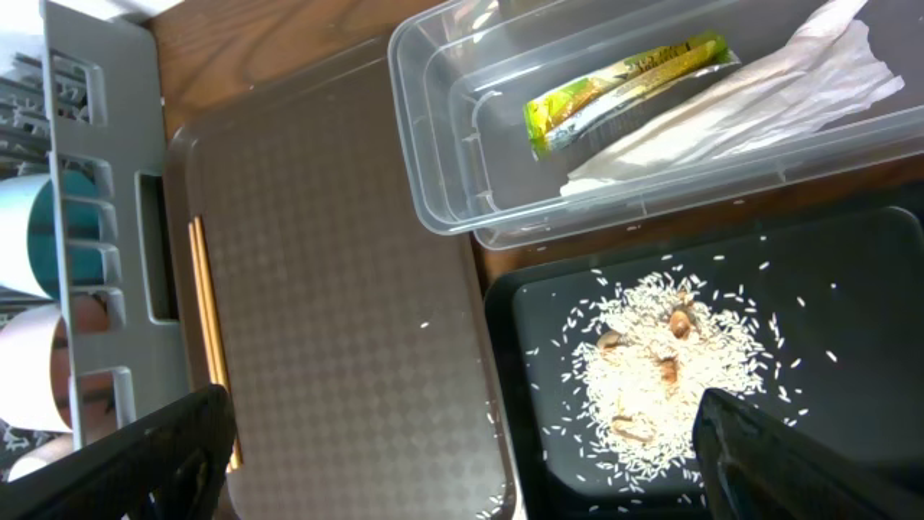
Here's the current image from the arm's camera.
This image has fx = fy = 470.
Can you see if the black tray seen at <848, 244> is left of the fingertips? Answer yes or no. no
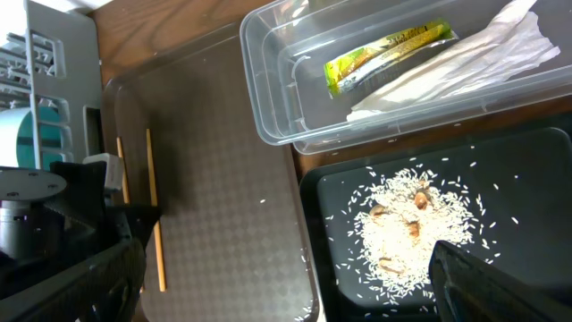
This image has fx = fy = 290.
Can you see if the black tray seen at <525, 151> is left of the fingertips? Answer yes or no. no
